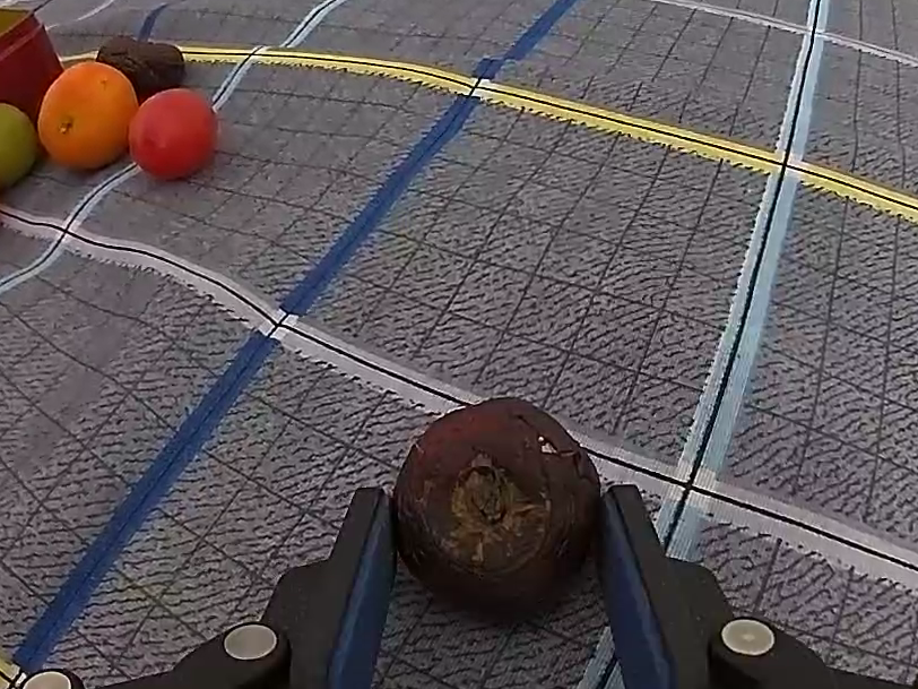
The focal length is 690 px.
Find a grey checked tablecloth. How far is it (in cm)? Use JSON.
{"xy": [838, 242], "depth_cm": 16.9}
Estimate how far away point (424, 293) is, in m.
0.169
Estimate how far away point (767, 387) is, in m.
0.143
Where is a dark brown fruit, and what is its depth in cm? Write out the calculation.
Location: (495, 519)
Endpoints: (430, 589), (563, 426)
Apparent span = sqrt((563 - 430)^2 + (589 - 426)^2) = 210 px
True span: about 3.5 cm
Distance from the camera = focal length * true span / apparent span = 690 * 3.5 / 210 = 11.5 cm
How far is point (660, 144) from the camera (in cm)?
20.1
